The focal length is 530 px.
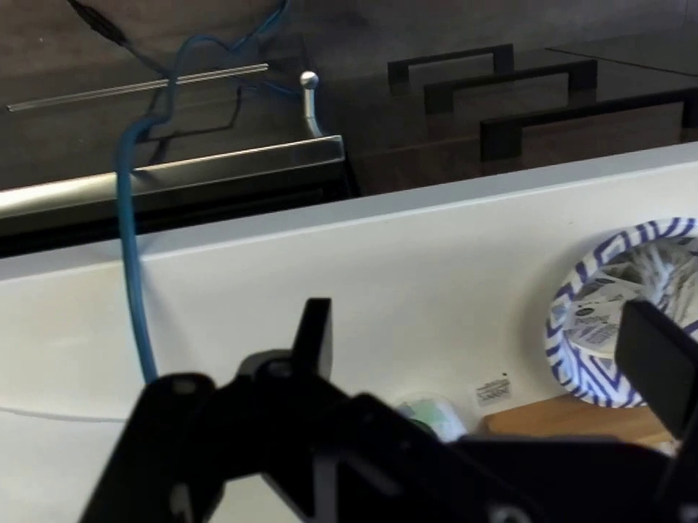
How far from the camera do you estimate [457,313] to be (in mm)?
381

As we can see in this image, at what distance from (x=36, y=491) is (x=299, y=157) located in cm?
32.0

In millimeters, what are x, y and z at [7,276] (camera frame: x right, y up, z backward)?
(-213, -9, -344)

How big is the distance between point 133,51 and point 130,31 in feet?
0.125

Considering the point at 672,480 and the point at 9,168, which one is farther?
the point at 9,168

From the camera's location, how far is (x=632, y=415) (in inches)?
15.54

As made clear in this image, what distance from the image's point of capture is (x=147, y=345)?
33.8 centimetres

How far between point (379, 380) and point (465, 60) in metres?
0.748

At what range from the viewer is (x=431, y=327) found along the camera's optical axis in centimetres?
38.5

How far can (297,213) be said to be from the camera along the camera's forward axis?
1.199ft

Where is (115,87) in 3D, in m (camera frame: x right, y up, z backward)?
(-0.469, 0.350, -1.097)

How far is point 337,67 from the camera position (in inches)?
45.55

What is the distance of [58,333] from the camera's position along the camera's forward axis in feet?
1.175

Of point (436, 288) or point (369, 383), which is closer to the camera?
point (436, 288)

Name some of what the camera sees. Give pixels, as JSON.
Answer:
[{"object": "slanting cable", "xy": [129, 261]}]

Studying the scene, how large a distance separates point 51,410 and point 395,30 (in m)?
1.015

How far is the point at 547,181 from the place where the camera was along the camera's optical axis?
35.5 centimetres

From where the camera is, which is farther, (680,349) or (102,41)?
(102,41)
